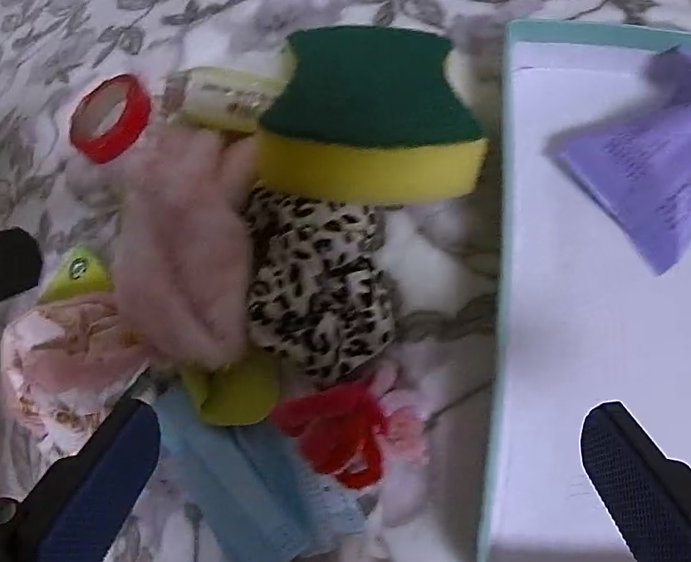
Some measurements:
1. Could you check if the red scrunchie at (337, 429) is closer to the camera than 6.1 cm?
No
2. Let me know the depth of the lilac fabric pouch at (669, 163).
Roughly 16.4 cm
3. Which is nearer to us in this shot, the fuzzy pink sock at (183, 250) or the spot at (69, 91)?
The fuzzy pink sock at (183, 250)
4. At what distance from the camera does the leopard-print cloth at (320, 288) appear?
Roughly 16.6 cm
5. Which is more close to camera, the spot at (536, 184) or the pale blue face mask at (258, 487)?
The pale blue face mask at (258, 487)
6. I'd like to know the distance between the pale blue face mask at (258, 487) and the fuzzy pink sock at (183, 250).
Roughly 8.2 cm
7. Which has the larger depth value, the spot at (173, 446) or the spot at (340, 471)?
The spot at (173, 446)
8. Using depth, how far is the red scrunchie at (337, 429) from the leopard-print cloth at (320, 288)?
Roughly 4.6 cm
